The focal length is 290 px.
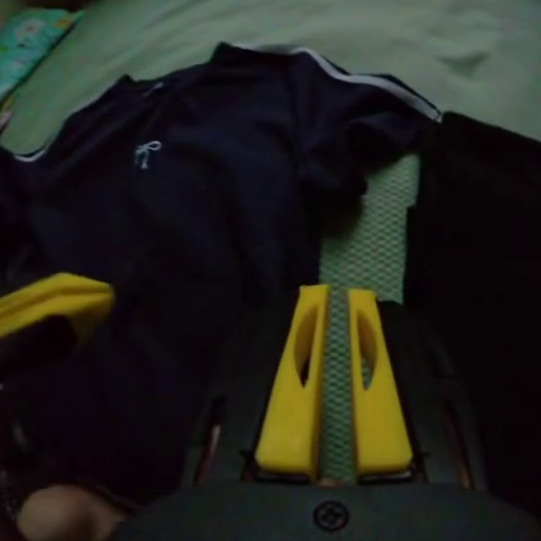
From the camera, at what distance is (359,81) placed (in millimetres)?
290

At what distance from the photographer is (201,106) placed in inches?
14.38

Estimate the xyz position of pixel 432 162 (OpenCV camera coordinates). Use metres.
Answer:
(0.148, -0.108, 0.234)

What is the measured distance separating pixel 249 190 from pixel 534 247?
275 millimetres

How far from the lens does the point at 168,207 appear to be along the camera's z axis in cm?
32.0

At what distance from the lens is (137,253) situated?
0.320 meters

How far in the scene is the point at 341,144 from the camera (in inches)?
10.13

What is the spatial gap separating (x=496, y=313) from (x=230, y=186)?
272 mm

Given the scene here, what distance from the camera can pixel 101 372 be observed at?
300 mm

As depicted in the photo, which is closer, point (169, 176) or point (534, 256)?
point (534, 256)

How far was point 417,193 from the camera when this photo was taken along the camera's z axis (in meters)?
0.259

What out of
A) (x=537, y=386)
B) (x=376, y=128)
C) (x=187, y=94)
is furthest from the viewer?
(x=187, y=94)

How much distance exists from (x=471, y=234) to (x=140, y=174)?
1.253 ft

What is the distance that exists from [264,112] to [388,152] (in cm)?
16.1

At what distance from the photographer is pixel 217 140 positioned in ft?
1.077

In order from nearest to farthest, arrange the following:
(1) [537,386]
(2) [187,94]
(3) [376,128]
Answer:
(1) [537,386] → (3) [376,128] → (2) [187,94]

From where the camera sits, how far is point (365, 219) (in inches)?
10.53

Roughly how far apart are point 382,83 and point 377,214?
160 mm

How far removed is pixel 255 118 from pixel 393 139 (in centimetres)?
16.7

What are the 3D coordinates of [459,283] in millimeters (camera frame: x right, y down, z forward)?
(154, 8, 200)

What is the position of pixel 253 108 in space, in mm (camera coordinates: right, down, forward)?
(-30, -204, 341)

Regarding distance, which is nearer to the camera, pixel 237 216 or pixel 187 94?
pixel 237 216

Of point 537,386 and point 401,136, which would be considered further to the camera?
point 401,136
